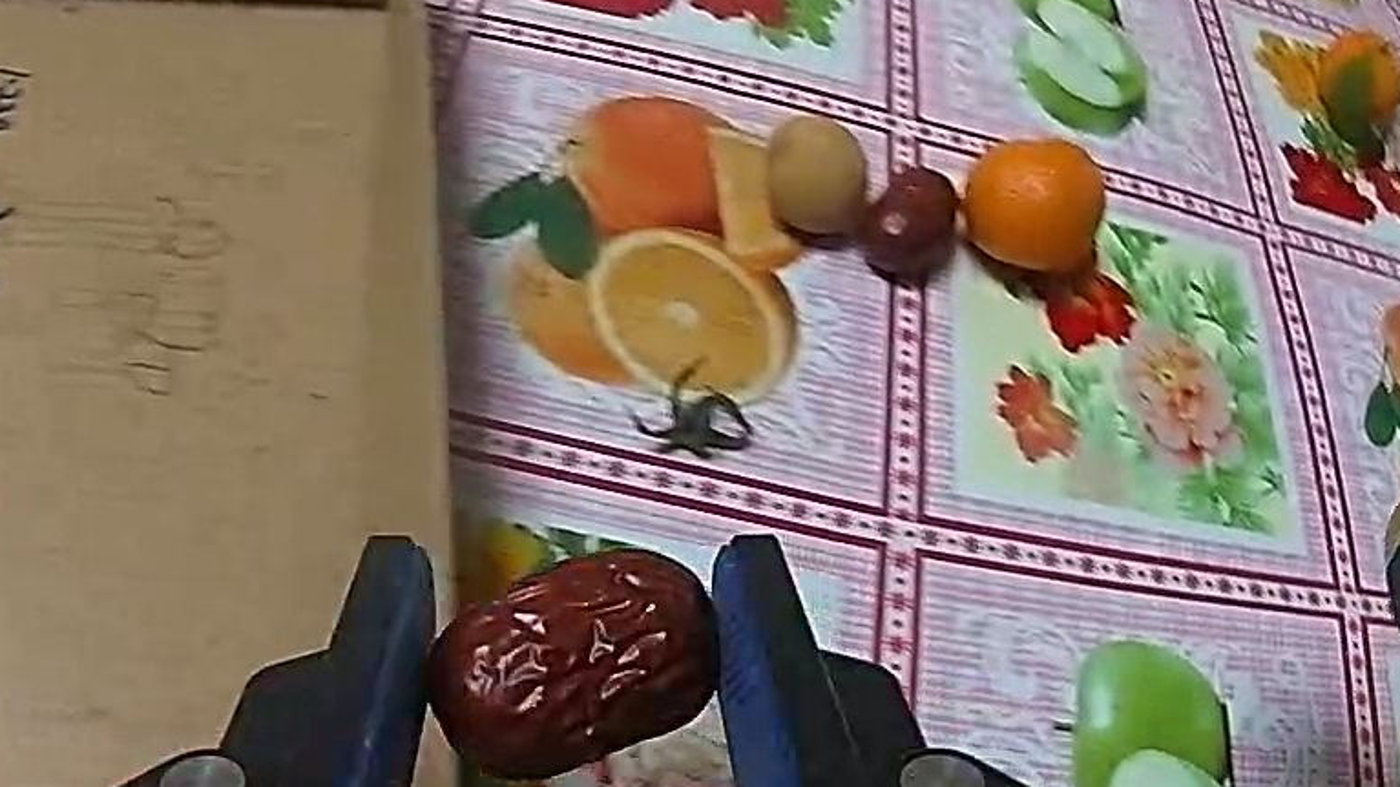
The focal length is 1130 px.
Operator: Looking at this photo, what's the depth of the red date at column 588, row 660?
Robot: Roughly 0.104 m.
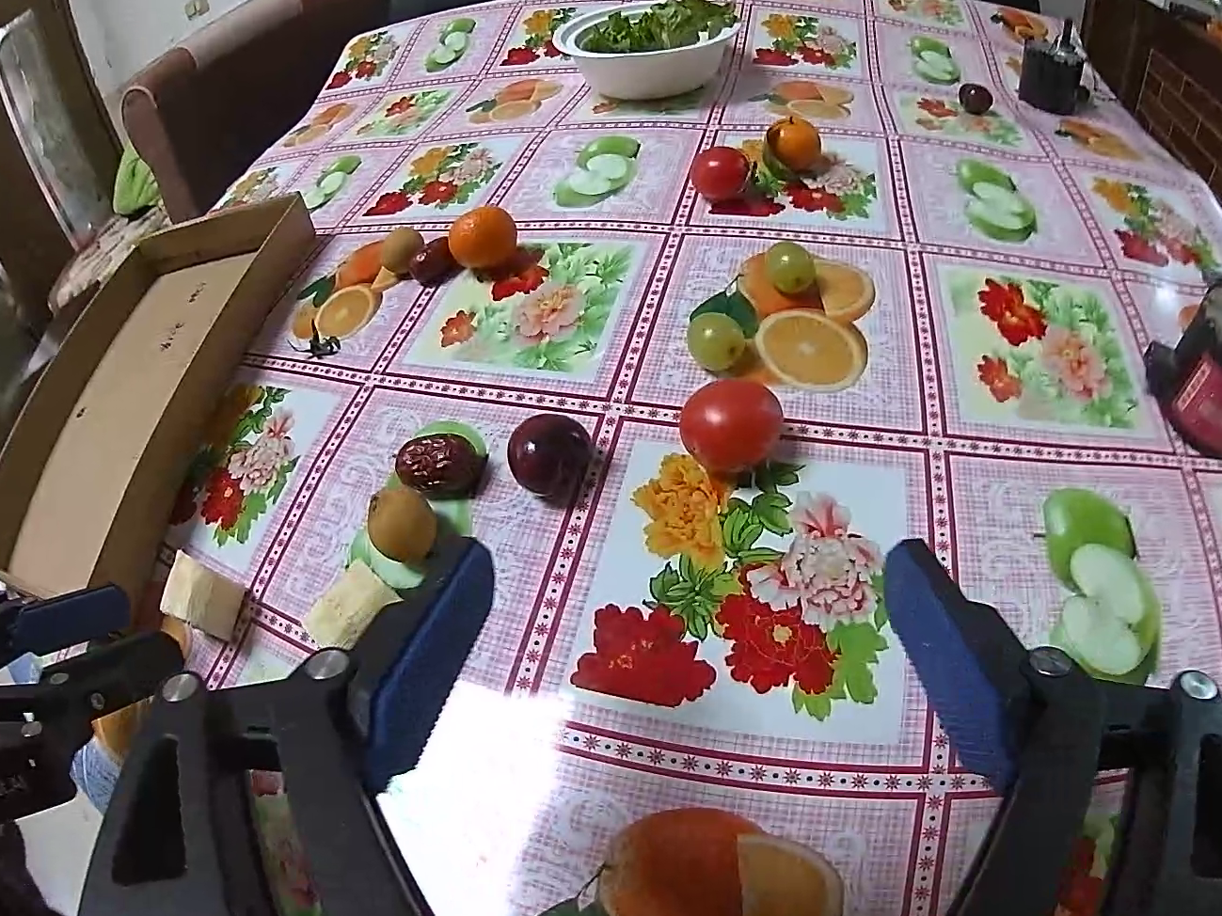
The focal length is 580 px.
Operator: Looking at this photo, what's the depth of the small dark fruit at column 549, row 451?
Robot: Roughly 0.189 m.
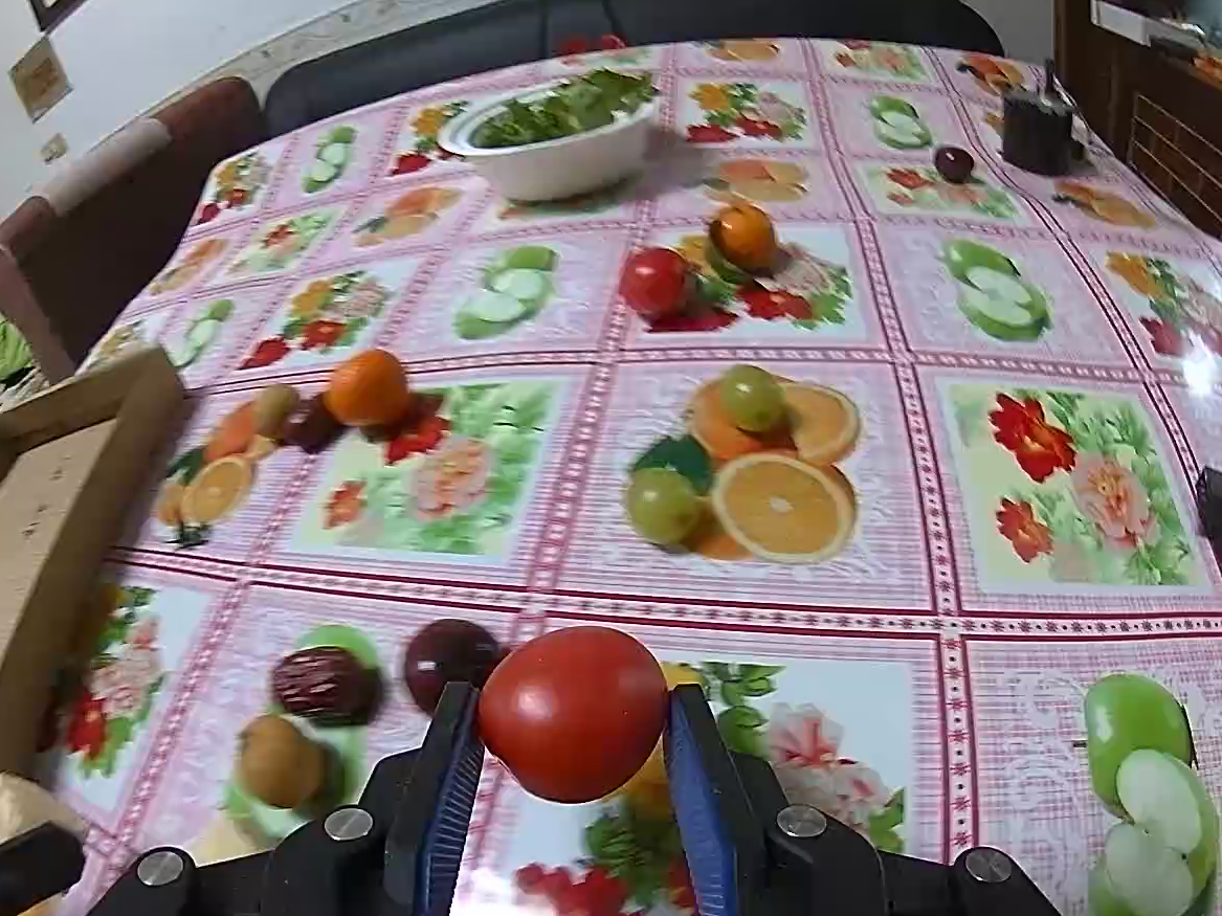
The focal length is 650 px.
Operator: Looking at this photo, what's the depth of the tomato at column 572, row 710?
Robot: Roughly 0.103 m.
